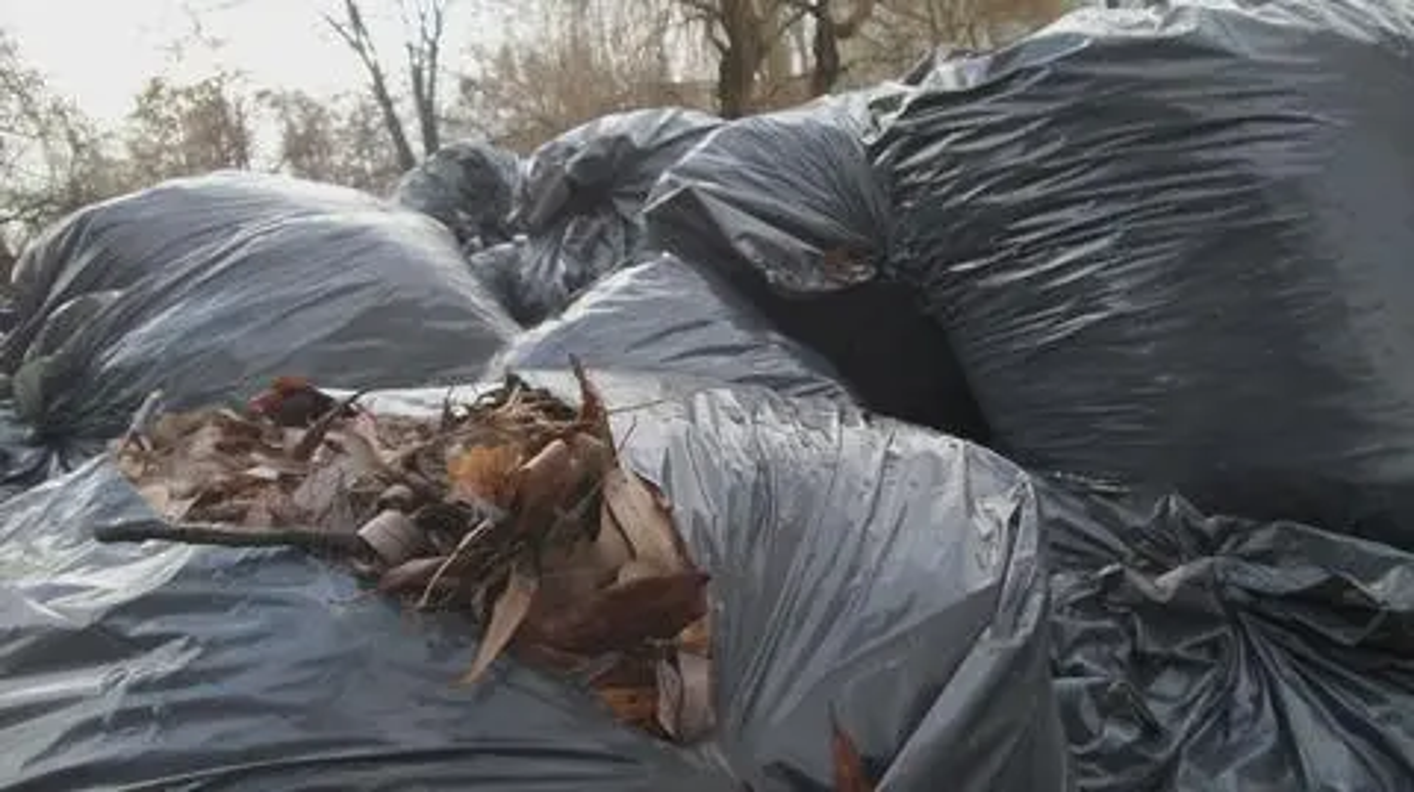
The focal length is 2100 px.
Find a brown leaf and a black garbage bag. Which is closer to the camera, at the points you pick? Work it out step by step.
Brown leaf: at (625, 613), depth ≈ 114.4 cm
Black garbage bag: at (673, 334), depth ≈ 188.8 cm
Comparison: 114.4 < 188.8
Closer to the camera: brown leaf
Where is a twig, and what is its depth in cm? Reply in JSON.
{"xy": [237, 537], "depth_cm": 117.4}
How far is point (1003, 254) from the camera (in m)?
1.867
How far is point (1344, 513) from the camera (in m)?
1.716
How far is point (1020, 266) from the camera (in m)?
1.852
